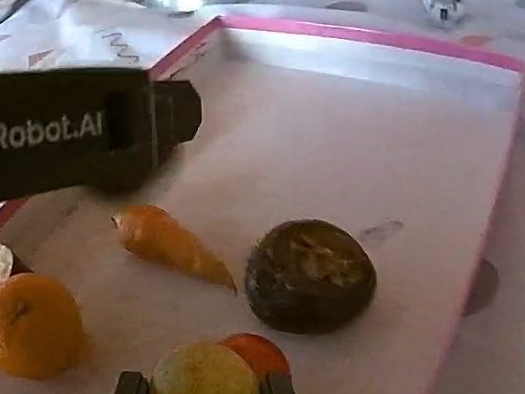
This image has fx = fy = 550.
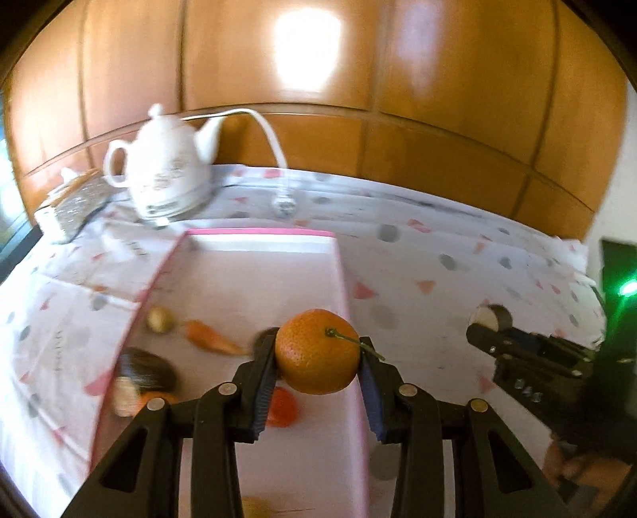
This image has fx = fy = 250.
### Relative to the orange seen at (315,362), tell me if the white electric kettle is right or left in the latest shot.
left

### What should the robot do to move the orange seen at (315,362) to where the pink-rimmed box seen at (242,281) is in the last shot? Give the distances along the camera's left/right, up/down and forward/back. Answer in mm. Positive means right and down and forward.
(-78, -29, 160)

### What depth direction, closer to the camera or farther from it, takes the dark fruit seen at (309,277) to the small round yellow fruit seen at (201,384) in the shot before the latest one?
closer

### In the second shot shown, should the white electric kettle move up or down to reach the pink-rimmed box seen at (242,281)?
down

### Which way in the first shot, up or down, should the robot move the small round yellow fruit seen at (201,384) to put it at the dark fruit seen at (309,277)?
up

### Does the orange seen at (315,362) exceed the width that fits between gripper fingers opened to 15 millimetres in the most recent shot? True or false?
True

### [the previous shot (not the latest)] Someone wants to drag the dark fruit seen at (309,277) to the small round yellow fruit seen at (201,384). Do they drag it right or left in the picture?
left

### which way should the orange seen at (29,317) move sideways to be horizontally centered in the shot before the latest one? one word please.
right

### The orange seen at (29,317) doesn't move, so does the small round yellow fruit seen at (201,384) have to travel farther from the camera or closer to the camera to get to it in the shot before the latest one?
farther

